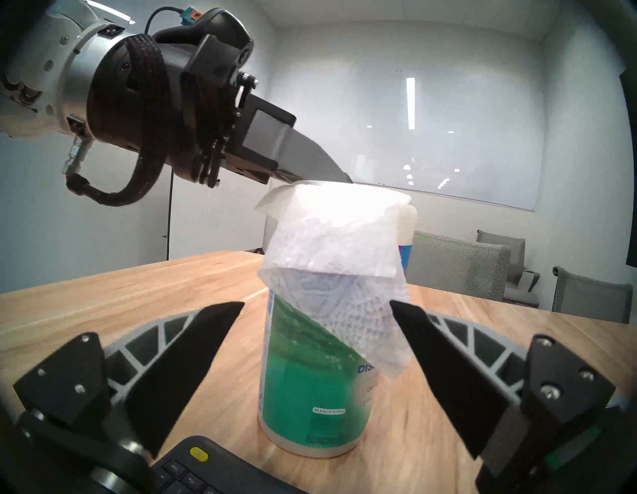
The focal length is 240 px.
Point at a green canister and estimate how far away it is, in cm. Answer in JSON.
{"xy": [310, 380], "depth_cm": 15.9}
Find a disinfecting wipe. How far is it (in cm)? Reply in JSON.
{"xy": [330, 248], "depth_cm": 12.7}
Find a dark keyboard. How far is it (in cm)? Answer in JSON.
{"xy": [193, 463], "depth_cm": 13.4}
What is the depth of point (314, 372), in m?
0.157
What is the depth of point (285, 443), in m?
0.174
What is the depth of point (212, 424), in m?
0.190
